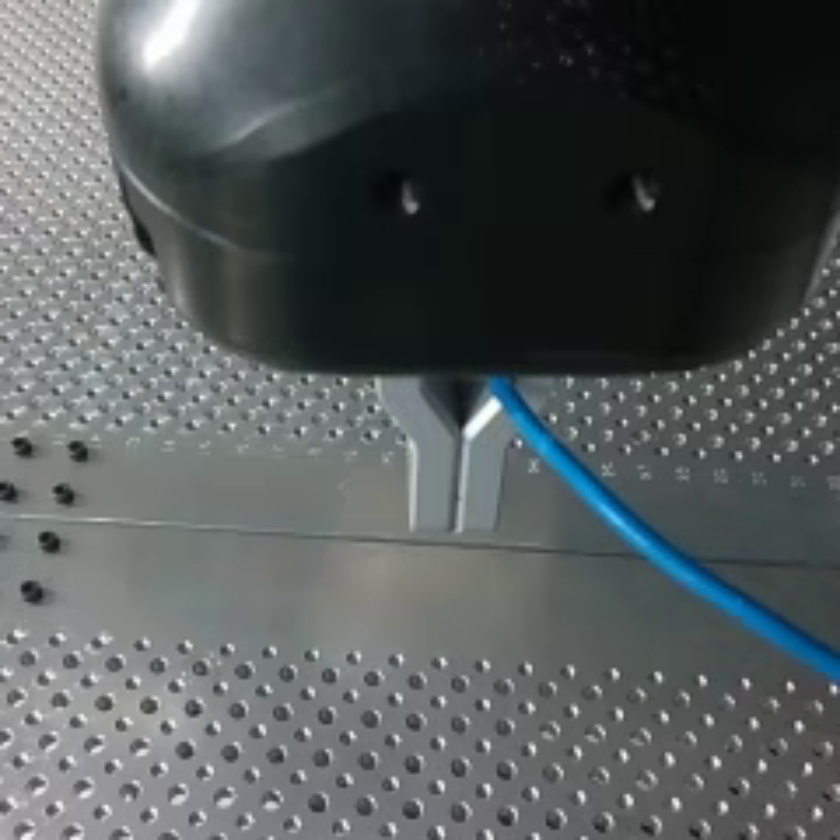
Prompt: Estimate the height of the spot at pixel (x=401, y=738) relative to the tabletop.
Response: 0.0 inches

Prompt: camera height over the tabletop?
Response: 17.3 inches

